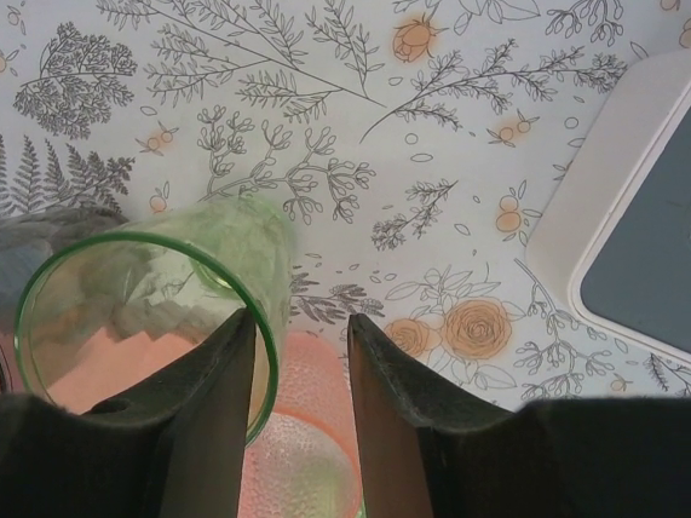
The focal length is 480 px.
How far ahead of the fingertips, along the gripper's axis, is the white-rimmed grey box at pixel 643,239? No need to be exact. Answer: 5 cm.
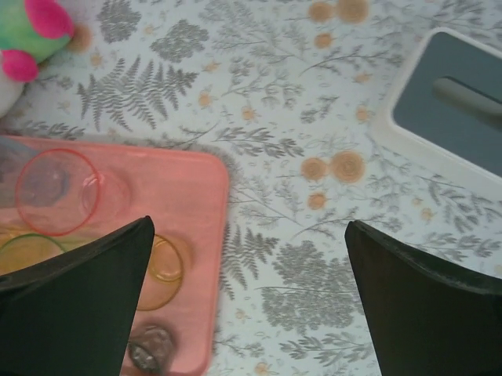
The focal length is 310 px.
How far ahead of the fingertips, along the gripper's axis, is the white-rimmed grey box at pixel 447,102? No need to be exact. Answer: 19 cm.
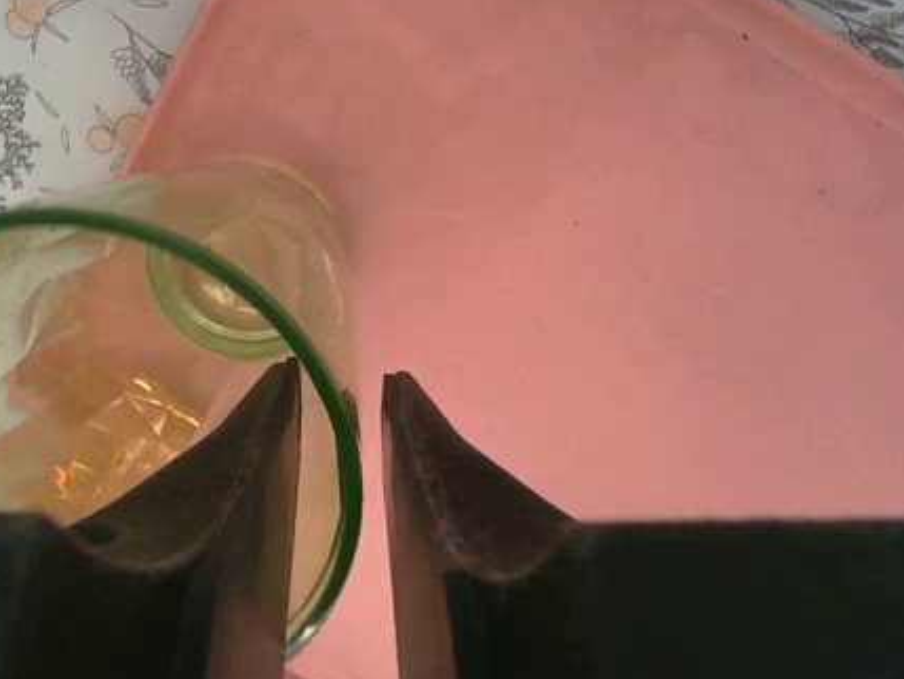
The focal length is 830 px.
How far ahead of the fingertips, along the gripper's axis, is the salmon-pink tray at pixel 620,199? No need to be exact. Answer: 9 cm.
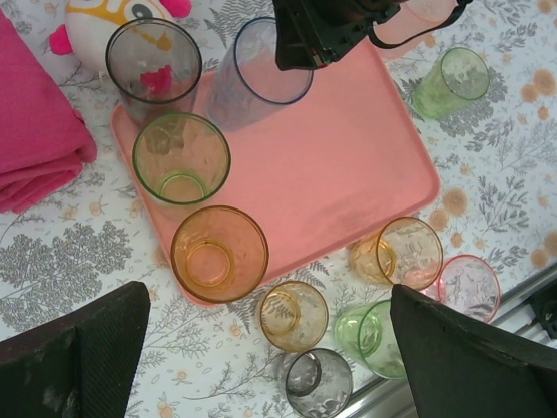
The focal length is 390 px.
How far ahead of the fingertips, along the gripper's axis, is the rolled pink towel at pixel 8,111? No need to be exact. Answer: 26 cm.
